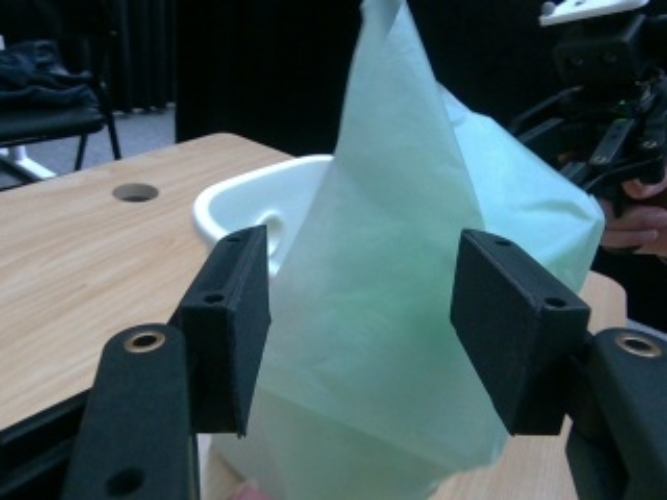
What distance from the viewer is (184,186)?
0.543 meters

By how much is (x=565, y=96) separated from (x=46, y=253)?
0.422 metres

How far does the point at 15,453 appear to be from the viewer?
0.058 meters

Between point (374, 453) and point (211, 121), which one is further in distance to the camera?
point (211, 121)

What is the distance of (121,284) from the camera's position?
0.373 m

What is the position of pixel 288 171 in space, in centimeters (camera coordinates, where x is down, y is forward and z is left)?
(-4.1, 23.5, 2.4)

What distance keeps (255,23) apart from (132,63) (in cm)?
130.5

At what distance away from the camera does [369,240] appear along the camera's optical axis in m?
0.139

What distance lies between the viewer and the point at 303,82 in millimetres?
1497

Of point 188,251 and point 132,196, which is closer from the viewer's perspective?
point 188,251

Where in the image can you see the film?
(390, 290)

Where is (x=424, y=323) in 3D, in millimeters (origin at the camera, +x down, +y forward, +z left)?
(22, 133, -26)

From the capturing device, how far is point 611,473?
0.063 m

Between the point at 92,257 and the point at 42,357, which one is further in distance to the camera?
the point at 92,257

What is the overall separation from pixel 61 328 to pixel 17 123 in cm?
98.2

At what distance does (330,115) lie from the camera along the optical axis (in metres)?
1.503

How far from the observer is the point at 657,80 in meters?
0.249

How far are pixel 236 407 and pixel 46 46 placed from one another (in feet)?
4.802
